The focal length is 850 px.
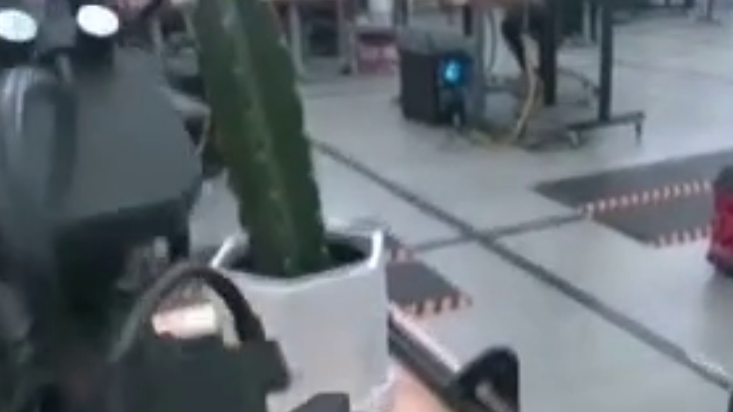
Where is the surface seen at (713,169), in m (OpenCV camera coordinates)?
(1.841, -0.195, 4.371)

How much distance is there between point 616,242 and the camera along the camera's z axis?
3.535 m

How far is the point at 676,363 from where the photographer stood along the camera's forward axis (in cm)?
251.8

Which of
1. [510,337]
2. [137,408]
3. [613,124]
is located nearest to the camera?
[137,408]

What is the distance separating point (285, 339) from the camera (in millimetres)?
638

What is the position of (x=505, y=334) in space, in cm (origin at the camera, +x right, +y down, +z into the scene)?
(47.3, 43.5, 281.0)

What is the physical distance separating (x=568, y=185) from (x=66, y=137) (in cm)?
425.0

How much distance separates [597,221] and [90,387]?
3.709 meters

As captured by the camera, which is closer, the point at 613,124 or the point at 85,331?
the point at 85,331

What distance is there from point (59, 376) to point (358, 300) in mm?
382

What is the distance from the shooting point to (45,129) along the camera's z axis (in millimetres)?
251

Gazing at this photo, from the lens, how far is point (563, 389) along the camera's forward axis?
2.415 metres

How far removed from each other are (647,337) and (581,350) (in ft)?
0.801

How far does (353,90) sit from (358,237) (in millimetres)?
6171

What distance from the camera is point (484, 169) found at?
4753mm

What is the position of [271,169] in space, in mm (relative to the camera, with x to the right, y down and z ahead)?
(-69, -26, 647)

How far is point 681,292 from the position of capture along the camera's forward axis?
9.909 ft

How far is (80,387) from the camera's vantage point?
0.886 ft

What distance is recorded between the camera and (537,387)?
8.014ft

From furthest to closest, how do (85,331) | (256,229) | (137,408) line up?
(256,229) → (85,331) → (137,408)

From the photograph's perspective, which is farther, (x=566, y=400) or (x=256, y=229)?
(x=566, y=400)

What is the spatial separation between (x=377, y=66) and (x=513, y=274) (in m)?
3.418

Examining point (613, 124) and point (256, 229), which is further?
point (613, 124)
